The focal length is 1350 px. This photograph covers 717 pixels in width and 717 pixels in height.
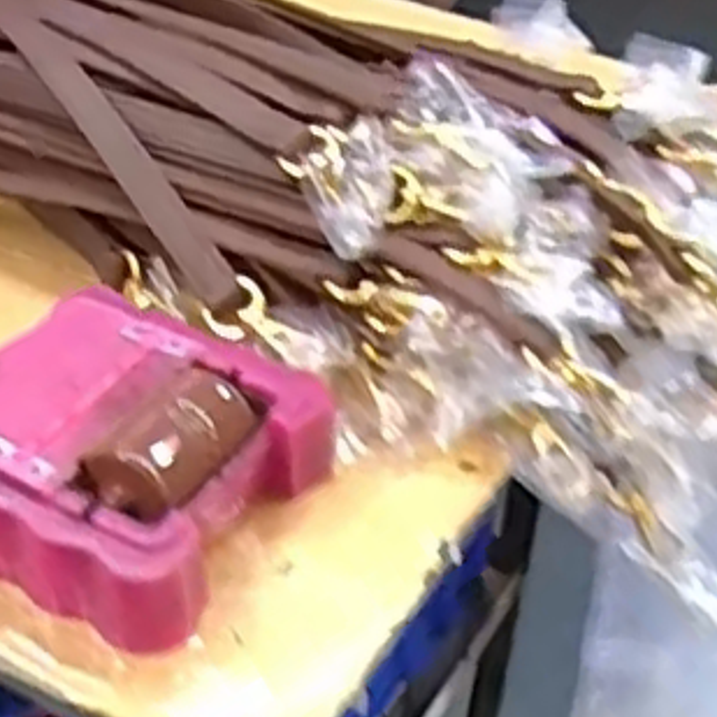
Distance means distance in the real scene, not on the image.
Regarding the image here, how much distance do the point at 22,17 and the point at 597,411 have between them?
1.049ft

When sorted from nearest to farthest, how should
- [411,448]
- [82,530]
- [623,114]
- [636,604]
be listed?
[82,530]
[411,448]
[623,114]
[636,604]

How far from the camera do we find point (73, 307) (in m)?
0.464

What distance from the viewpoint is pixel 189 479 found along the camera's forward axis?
414 mm

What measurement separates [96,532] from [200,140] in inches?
7.28

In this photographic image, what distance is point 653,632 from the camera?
2.307 ft

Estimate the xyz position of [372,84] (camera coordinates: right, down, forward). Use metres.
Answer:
(0.006, -0.120, 0.605)

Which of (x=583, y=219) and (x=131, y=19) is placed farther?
(x=131, y=19)

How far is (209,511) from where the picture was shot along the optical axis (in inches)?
16.40

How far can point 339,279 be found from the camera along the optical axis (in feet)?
1.596

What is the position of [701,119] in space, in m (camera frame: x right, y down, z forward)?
(0.151, -0.104, 0.609)

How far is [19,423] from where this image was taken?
417 mm

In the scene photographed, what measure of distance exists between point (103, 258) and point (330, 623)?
19.4 centimetres

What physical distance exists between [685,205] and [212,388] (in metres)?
0.220

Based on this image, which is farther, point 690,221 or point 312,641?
point 690,221

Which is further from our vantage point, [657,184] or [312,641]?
[657,184]

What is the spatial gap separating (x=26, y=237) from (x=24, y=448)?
0.178 metres

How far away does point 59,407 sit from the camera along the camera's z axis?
1.391ft

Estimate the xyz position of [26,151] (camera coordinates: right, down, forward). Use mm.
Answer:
(-140, -87, 573)

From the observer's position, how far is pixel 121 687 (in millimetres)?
391

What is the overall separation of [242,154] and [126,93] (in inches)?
2.56

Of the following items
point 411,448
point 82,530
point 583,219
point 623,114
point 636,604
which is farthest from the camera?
point 636,604

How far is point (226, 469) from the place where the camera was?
422 mm
